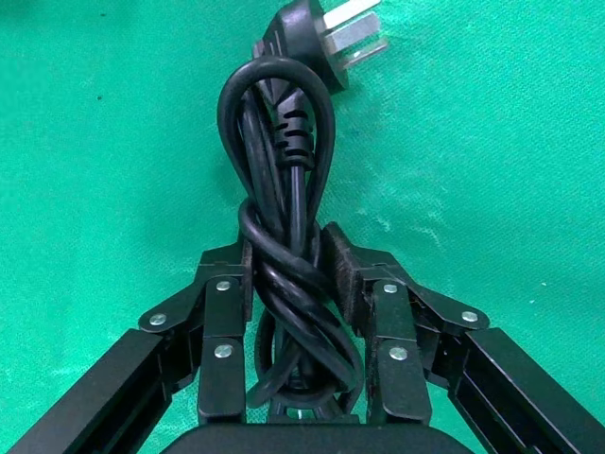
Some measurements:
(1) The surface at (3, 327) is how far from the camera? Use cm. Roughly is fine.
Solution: 17 cm.
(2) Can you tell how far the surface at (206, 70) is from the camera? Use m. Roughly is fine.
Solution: 0.16 m.
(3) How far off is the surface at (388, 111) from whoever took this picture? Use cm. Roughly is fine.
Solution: 17 cm.
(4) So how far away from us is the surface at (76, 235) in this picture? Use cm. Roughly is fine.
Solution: 17 cm.
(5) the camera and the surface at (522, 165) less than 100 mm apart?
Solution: No.
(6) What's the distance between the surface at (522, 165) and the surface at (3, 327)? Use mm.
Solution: 227 mm.
